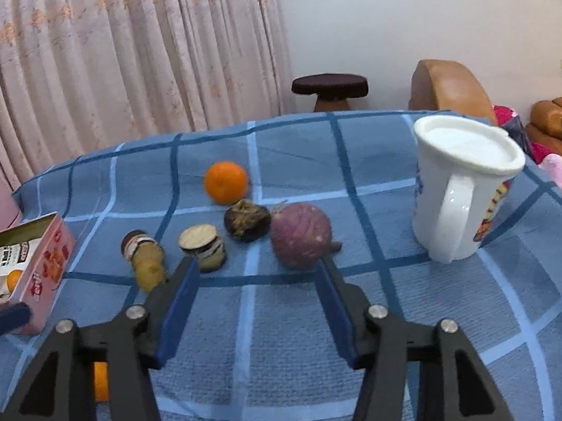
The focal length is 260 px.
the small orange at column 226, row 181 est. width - 4.8 cm.
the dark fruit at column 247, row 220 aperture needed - 4.1 cm.
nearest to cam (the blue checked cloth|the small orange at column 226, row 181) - The blue checked cloth.
